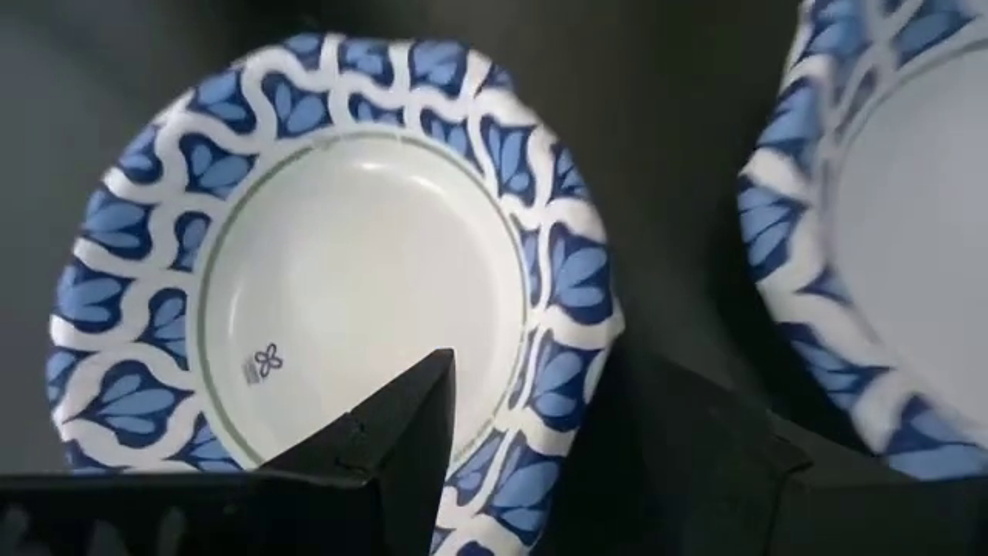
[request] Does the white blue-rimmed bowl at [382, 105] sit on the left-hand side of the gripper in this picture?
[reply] Yes
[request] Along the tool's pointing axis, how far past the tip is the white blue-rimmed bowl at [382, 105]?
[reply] The white blue-rimmed bowl at [382, 105] is 0.087 meters ahead.
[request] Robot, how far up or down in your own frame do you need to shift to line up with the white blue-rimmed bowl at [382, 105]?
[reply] A correction of 0.054 meters up.
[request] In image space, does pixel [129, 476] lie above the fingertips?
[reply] No.
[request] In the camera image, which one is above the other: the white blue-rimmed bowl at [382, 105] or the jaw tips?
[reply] The white blue-rimmed bowl at [382, 105] appears above the jaw tips in the camera image.
